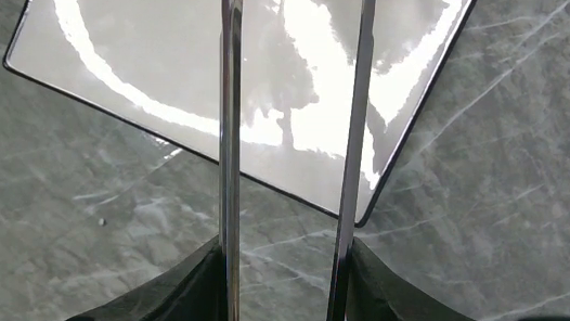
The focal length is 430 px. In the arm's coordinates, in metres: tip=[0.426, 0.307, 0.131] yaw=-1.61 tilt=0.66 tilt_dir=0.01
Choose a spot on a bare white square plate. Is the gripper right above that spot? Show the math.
Bare white square plate: at (117, 30)
Where the gripper would land: (299, 190)
Gap right in the picture ≈ -0.098 m
Gap up in the picture ≈ 0.086 m
Picture right, in the arm's axes = (cos(yaw), sin(yaw)) = (cos(-1.61), sin(-1.61)) = (-0.039, -0.999)
Picture up, in the arm's axes = (-sin(yaw), cos(yaw)) = (0.999, -0.039)
Move = gap right × picture right + gap up × picture up = -0.098 × (-0.039, -0.999) + 0.086 × (0.999, -0.039) = (0.090, 0.095) m
Goal = tip + move = (0.426, 0.307) + (0.090, 0.095) = (0.516, 0.402) m
Length of the move = √(0.090² + 0.095²) = 0.131 m
Lined up (within 0.02 m)? 0.131 ≥ 0.02, so no
